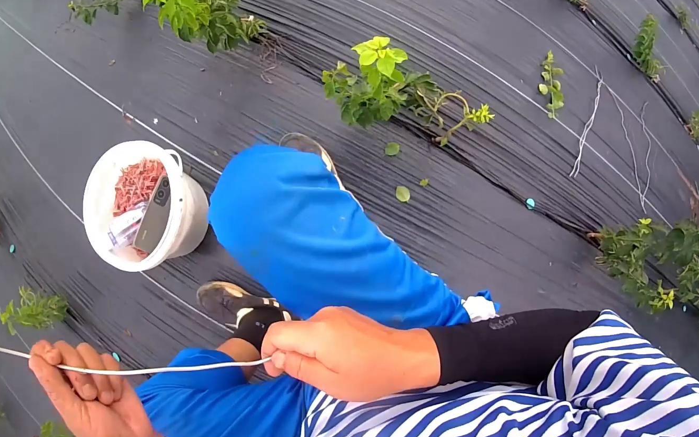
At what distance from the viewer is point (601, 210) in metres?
0.798

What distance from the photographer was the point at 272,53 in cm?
75.6

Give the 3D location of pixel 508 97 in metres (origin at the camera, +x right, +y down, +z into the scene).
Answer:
(0.460, -0.355, 0.814)

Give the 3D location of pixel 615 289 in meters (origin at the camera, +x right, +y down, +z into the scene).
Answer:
(0.847, 0.248, 0.765)

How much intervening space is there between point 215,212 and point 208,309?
480 millimetres

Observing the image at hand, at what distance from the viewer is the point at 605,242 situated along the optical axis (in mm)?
692

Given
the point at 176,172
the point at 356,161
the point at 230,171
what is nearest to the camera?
the point at 230,171

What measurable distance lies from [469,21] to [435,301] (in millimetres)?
882

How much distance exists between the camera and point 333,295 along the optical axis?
0.321 meters

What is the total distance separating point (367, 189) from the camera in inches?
30.52

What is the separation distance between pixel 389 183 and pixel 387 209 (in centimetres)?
6.5

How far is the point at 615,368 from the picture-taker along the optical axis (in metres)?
0.163

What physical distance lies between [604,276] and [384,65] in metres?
0.927

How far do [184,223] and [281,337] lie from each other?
0.427 metres

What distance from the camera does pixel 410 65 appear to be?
764 millimetres

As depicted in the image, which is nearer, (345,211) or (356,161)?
(345,211)

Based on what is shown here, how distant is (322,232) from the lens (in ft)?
1.023

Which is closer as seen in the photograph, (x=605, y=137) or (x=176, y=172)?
(x=176, y=172)

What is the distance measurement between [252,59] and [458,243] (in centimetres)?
72.9

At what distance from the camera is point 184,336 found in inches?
27.95

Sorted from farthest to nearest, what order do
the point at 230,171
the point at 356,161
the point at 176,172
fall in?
the point at 356,161, the point at 176,172, the point at 230,171

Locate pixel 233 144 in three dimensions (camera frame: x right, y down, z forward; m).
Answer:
(-0.292, -0.177, 0.752)
